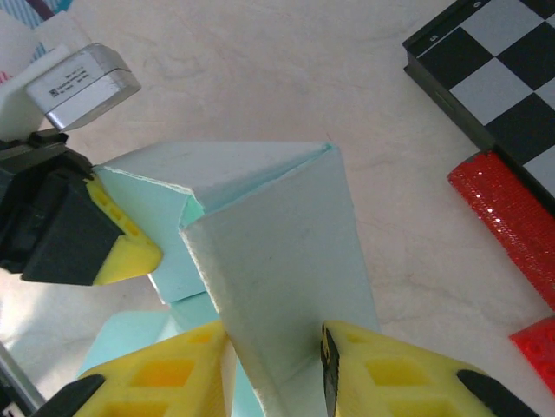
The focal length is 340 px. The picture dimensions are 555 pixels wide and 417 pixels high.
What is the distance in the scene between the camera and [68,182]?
174 mm

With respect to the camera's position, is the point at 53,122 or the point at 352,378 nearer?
the point at 352,378

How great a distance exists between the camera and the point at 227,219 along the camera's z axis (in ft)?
0.247

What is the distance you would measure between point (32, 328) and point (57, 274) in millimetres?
375

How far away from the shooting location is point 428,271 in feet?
0.954

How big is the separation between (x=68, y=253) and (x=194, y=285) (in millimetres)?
74

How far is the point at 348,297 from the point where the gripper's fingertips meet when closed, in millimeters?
25

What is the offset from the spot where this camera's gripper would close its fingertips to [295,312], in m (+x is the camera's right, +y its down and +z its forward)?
(0.004, -0.008, -0.003)

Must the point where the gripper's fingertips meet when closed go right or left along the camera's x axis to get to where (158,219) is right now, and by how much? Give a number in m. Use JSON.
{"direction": "left", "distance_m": 0.068}

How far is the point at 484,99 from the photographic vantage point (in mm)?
259

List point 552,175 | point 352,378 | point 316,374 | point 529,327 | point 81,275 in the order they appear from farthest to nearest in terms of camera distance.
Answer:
point 529,327 → point 552,175 → point 81,275 → point 316,374 → point 352,378

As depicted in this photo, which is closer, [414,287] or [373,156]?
[414,287]

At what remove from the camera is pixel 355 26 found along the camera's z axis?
13.96 inches

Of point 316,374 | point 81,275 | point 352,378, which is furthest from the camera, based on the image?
point 81,275

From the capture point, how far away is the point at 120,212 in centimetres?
20.0

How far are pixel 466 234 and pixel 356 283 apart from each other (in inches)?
8.89

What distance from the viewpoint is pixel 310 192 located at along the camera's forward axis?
88mm

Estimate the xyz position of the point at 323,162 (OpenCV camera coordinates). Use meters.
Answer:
(0.013, -0.012, 0.089)

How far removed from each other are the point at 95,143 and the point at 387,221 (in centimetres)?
40.4

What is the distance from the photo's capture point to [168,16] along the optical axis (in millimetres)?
464

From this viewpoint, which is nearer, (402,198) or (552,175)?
(552,175)

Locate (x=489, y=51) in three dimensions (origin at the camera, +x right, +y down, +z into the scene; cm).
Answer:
(16.9, -12.3, 26.3)

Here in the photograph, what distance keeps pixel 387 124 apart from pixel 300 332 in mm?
279

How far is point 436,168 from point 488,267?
0.093 metres

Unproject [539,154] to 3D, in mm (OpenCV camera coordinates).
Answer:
(189, -39, 239)

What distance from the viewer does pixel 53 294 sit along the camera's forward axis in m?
0.459

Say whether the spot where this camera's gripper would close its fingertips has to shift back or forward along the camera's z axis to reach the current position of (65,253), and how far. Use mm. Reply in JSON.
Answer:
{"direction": "forward", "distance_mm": 87}
